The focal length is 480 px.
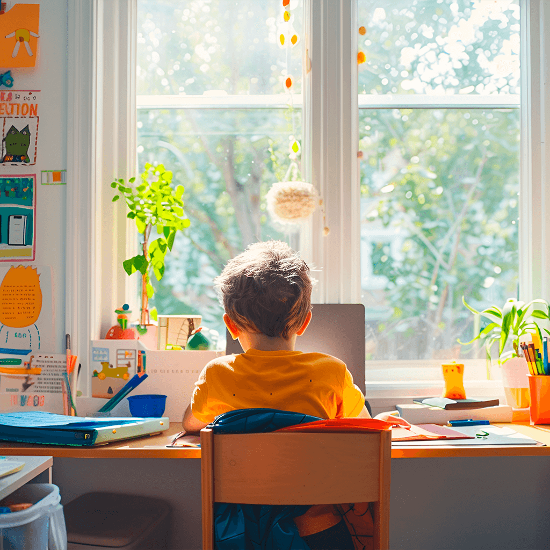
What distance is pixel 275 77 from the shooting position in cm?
186

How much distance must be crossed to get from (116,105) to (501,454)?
1.71m

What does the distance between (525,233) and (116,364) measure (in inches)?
62.4

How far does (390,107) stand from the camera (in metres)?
1.87

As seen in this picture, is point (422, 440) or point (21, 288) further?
point (21, 288)

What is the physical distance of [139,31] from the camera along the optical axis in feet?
6.13

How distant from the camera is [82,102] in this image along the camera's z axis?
1685mm

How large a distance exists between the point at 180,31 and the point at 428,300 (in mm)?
1414

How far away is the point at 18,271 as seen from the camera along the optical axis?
1.68 meters

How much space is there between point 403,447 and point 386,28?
154 cm

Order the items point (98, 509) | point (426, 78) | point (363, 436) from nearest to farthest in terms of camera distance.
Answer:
point (363, 436) < point (98, 509) < point (426, 78)

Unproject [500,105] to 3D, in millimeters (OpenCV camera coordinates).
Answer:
(881, -661, 1891)

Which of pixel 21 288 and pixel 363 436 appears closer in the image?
pixel 363 436

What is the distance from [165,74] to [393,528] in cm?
188

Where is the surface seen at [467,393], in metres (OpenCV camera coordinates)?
(0.70, 0.43, 1.77)

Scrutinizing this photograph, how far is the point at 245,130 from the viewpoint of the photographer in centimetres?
187

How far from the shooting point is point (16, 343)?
1664 mm

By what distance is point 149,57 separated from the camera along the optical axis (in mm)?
1866

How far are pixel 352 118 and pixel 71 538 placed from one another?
5.45 feet

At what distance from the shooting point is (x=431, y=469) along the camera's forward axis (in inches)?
68.3

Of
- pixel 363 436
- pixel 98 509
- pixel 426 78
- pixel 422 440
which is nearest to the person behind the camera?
pixel 363 436

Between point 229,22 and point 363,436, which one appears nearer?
point 363,436

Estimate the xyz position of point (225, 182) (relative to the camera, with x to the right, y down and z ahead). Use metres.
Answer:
(-0.19, -0.36, 1.87)
